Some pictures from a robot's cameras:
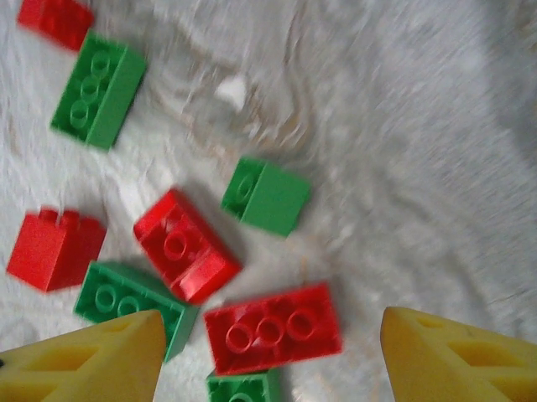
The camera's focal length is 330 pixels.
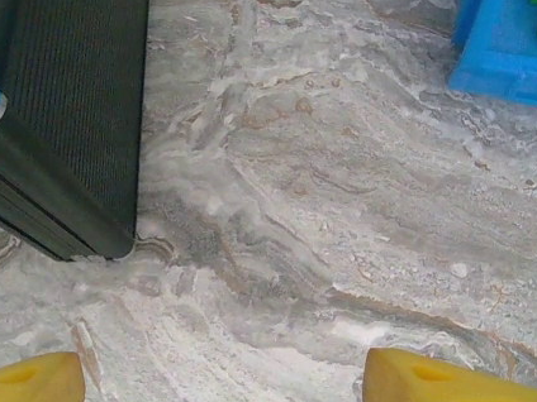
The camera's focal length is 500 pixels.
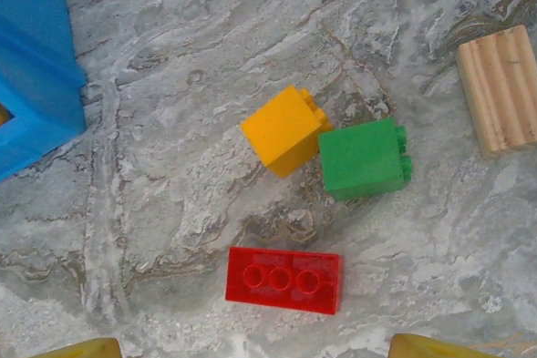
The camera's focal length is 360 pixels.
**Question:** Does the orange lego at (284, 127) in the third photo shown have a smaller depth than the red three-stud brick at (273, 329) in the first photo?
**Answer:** No.

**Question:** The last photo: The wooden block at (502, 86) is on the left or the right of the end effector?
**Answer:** Right.

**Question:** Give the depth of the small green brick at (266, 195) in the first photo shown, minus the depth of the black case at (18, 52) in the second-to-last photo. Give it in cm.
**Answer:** -4.5 centimeters.

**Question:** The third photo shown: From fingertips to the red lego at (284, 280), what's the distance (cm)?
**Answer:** 11.3 centimeters.

